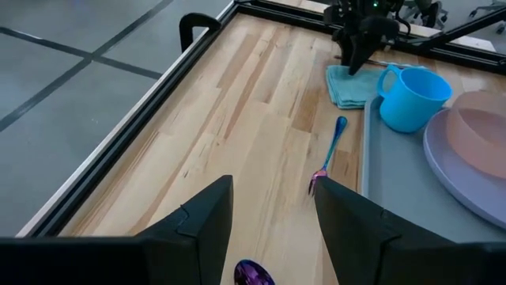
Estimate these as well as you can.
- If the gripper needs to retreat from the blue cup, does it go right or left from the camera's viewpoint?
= left
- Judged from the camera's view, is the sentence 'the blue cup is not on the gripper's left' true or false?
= true
